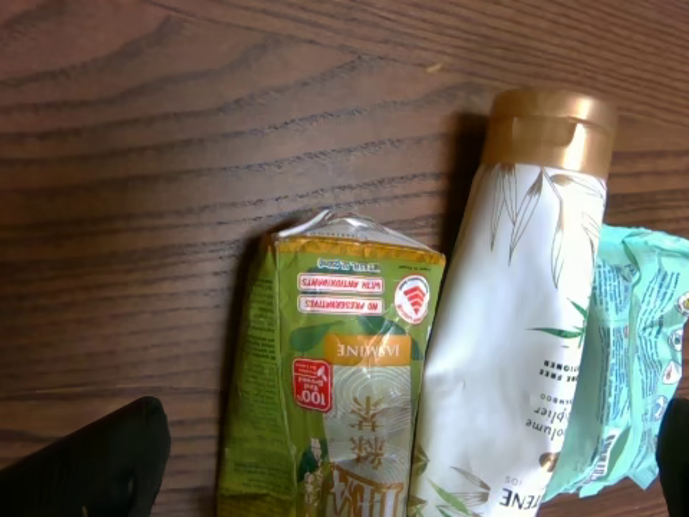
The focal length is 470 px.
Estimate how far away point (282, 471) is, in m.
0.145
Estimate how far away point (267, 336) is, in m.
0.136
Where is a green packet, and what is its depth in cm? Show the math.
Position in the image: (650, 260)
Endpoints: (603, 487), (657, 231)
Size in pixels = √((657 − 603)² + (487 − 231)²) = 262 px
Real size ≈ 11.7 cm
Distance from the camera = focal length × real size / size in pixels = 470 × 11.7 / 262 = 21.0 cm
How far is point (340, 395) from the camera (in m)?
0.133
